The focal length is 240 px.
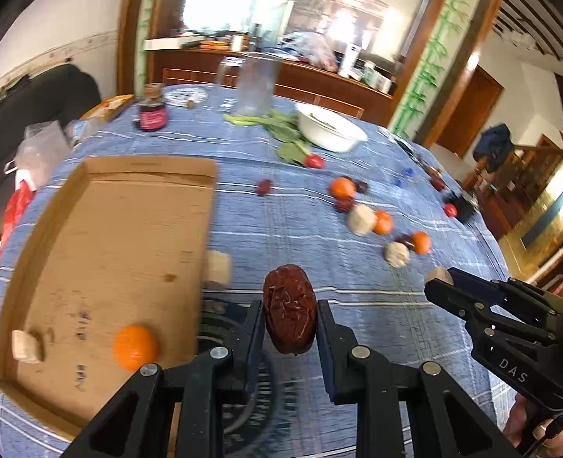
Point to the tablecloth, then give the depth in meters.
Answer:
[291, 224], 0.285 meters

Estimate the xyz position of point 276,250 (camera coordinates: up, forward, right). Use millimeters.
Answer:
(-24, 254, -6)

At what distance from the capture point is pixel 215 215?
0.269 metres

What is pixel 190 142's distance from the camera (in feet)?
1.192

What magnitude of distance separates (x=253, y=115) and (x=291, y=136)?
102mm

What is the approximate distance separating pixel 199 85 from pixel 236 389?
70.8 cm

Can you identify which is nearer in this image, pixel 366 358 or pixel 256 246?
pixel 366 358

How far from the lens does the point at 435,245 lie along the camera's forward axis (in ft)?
1.091

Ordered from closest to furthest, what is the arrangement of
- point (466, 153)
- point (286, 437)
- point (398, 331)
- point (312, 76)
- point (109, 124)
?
point (286, 437) < point (398, 331) < point (109, 124) < point (312, 76) < point (466, 153)

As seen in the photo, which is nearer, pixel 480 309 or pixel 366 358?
pixel 366 358

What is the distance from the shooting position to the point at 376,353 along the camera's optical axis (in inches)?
2.78

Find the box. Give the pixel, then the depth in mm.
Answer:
(110,263), 190 mm

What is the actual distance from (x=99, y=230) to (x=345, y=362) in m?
0.273

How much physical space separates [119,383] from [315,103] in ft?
3.536

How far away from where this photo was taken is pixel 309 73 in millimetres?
824

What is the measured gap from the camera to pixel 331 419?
0.142 meters

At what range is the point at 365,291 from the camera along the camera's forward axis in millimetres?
242

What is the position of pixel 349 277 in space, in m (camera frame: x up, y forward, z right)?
(-0.054, 0.250, 0.075)

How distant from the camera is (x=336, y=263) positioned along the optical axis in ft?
0.856
